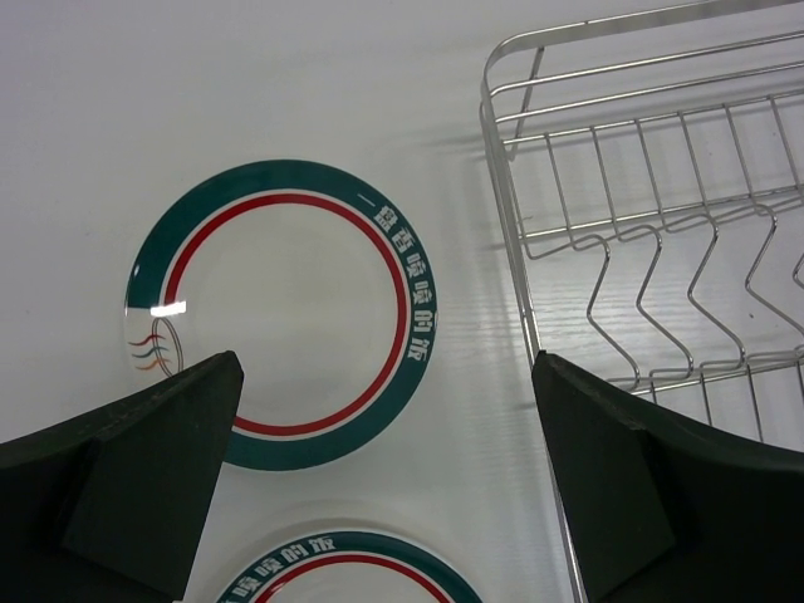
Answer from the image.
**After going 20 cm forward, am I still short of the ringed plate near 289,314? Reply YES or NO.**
NO

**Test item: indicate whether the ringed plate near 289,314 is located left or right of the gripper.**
Left

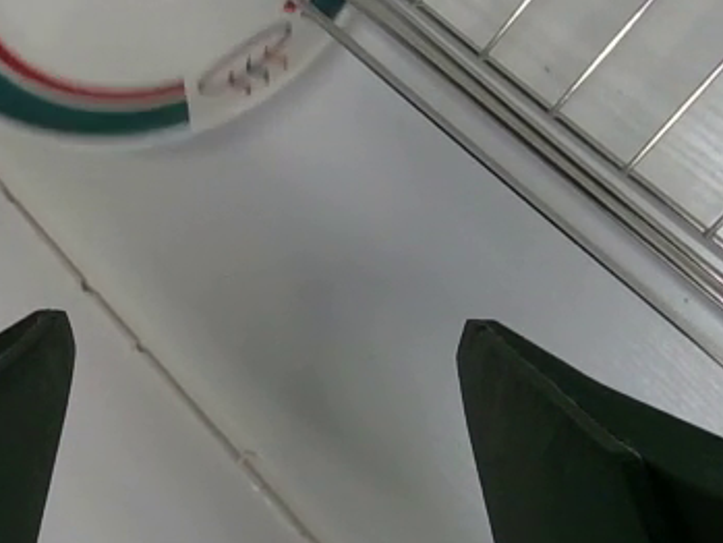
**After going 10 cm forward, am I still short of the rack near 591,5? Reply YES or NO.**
YES

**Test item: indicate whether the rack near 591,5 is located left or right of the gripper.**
Right

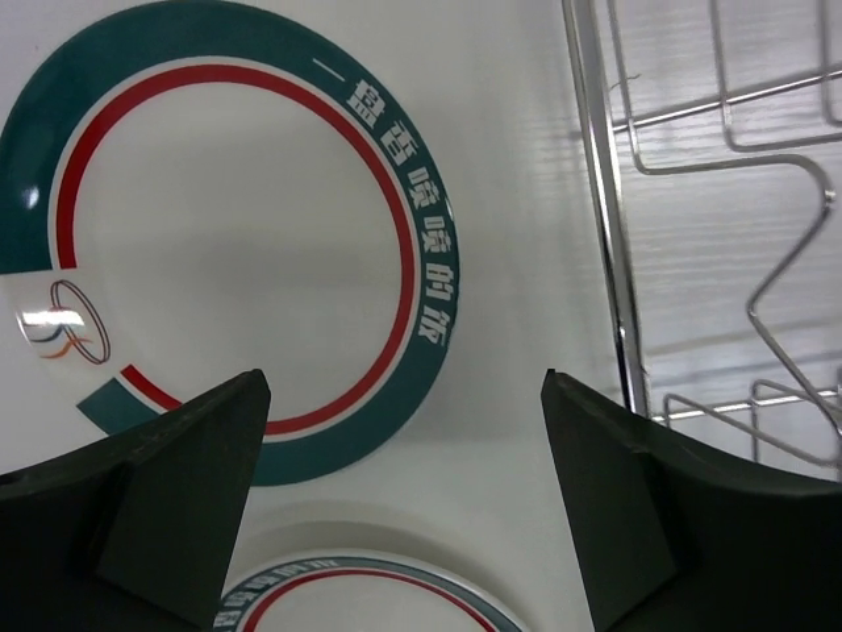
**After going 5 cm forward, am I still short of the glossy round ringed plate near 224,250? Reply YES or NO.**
YES

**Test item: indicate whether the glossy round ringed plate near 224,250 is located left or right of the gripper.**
Left

